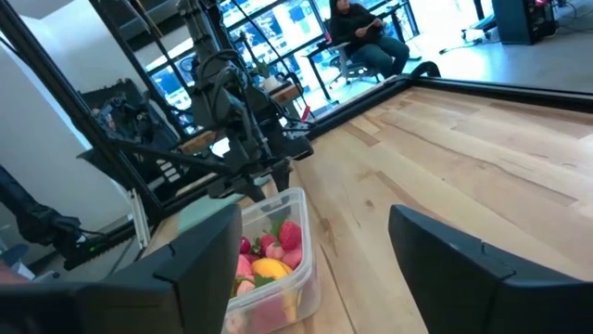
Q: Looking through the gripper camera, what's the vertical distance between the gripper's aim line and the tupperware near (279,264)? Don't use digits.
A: down six inches
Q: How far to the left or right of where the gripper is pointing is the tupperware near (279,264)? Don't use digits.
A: left one inch
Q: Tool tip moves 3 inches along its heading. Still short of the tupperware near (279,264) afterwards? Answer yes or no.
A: yes
